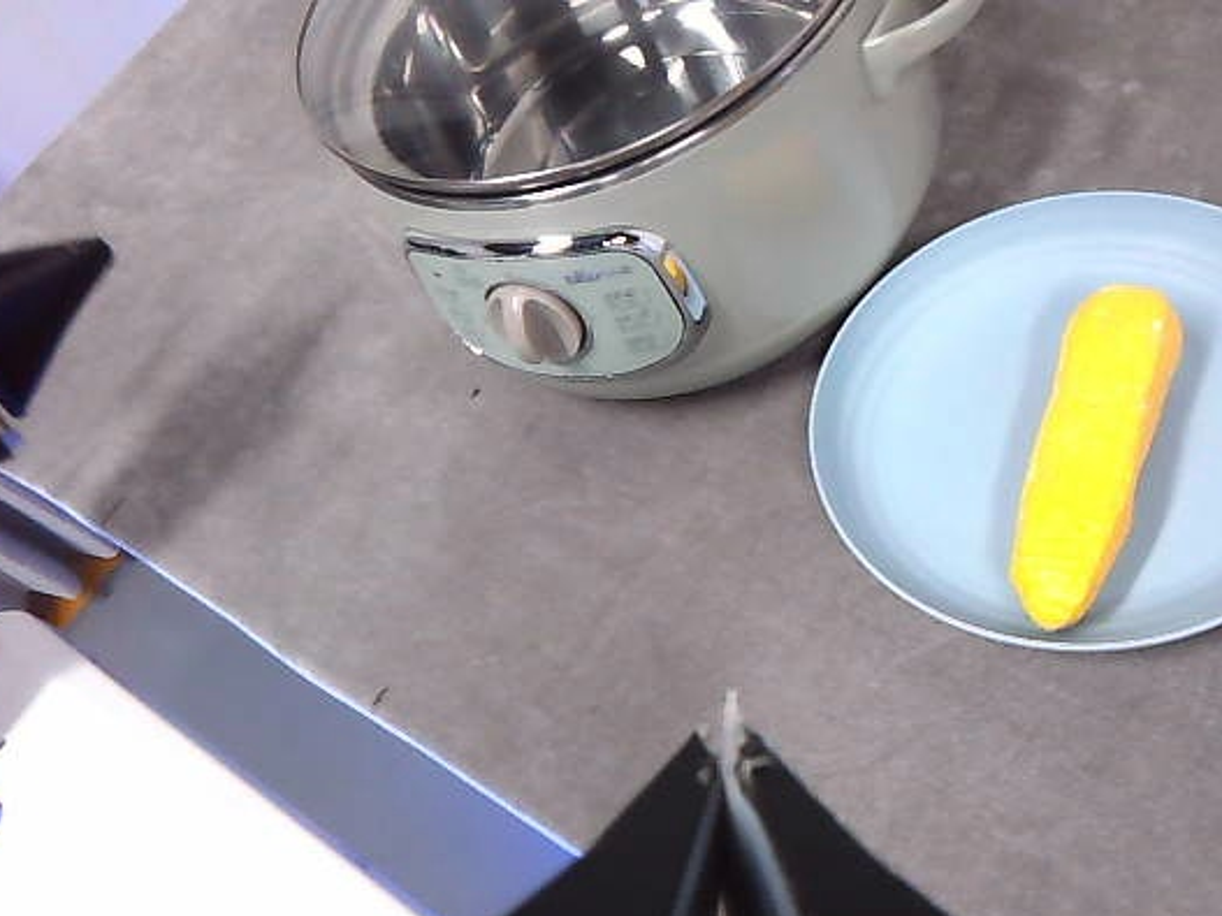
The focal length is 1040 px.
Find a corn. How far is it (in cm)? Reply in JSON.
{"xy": [1095, 453], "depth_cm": 35.9}
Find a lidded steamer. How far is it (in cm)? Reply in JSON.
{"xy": [801, 209], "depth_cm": 38.4}
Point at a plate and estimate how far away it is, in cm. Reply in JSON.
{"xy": [893, 441], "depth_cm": 42.2}
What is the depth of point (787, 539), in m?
0.42
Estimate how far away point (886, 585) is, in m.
0.40
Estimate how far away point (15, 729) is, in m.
0.51
